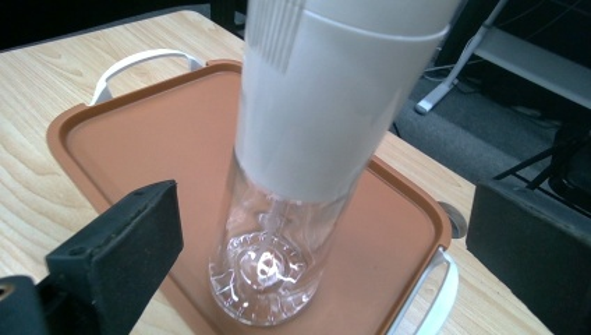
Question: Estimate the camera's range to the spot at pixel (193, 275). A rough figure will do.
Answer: 0.17 meters

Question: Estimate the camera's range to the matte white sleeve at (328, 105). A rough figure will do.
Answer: 0.07 meters

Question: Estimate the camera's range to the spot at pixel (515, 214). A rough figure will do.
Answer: 0.07 meters

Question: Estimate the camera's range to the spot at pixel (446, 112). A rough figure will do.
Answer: 1.68 meters

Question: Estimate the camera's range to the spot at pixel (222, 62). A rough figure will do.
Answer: 0.29 meters

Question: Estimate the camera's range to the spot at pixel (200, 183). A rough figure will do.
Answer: 0.21 meters

